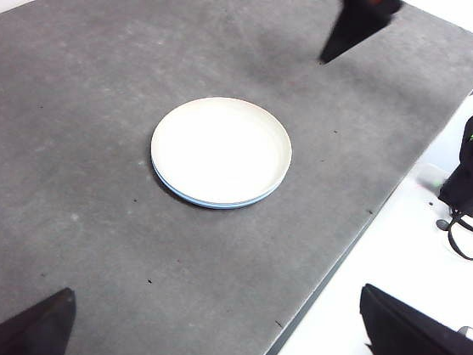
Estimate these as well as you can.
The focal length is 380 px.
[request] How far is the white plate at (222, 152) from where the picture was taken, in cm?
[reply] 57.3 centimeters
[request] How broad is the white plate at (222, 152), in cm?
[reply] 20.5 centimeters
